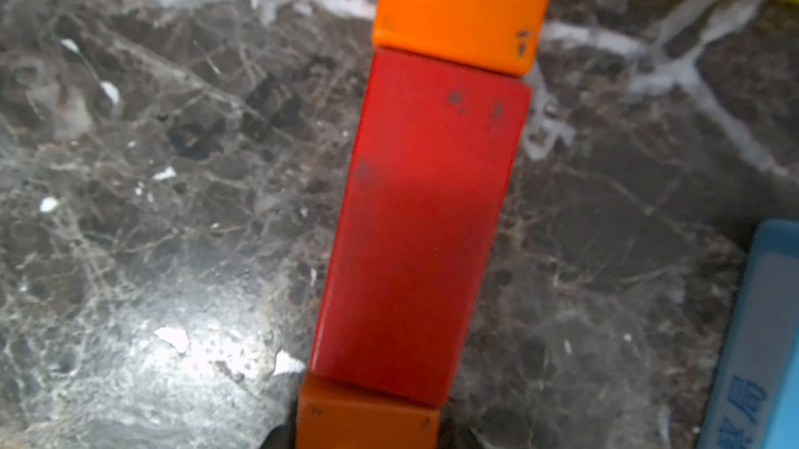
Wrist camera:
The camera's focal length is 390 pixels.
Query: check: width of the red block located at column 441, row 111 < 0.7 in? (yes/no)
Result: No.
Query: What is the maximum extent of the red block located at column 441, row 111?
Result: Around 2.4 in.
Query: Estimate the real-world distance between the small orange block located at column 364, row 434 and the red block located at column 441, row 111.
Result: Around 2.4 in.
